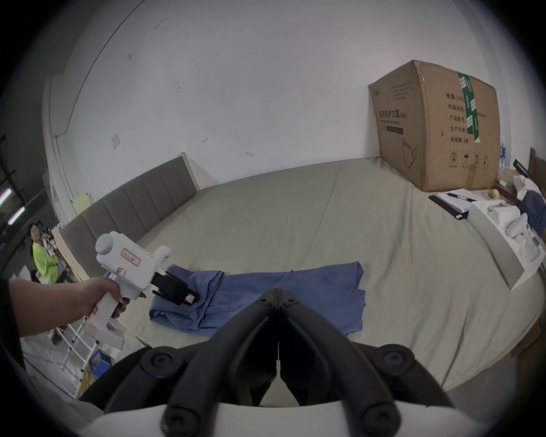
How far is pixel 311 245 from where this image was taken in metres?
0.417

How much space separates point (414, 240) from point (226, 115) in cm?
130.1

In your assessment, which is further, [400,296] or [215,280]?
[215,280]

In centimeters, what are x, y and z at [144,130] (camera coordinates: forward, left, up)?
(122.4, 131.3, 89.9)

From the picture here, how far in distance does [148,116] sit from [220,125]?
34.11 inches

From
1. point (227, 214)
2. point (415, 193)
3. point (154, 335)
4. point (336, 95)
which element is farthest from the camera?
point (336, 95)

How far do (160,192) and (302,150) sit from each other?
1053 mm

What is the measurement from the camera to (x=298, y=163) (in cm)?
115.2

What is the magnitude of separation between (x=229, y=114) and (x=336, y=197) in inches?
38.98

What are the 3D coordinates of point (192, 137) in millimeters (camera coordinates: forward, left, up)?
(1201, 671, 674)

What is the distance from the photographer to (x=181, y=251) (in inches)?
22.30

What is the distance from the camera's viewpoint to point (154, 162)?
140.7 centimetres

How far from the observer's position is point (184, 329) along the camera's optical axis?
0.277 meters

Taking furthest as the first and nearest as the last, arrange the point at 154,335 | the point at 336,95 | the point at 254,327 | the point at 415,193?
1. the point at 336,95
2. the point at 415,193
3. the point at 154,335
4. the point at 254,327

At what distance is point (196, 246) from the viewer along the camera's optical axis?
0.561 m

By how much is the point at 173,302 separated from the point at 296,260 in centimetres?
28.7

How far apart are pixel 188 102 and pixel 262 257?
136.8cm

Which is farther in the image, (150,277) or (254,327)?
(150,277)

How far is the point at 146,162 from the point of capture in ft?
4.664

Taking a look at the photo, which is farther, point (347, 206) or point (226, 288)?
point (347, 206)

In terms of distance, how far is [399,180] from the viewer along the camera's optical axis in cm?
59.1

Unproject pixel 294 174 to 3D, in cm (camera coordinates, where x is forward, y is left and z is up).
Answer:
(97.8, -12.6, 26.1)

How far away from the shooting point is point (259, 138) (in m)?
1.112
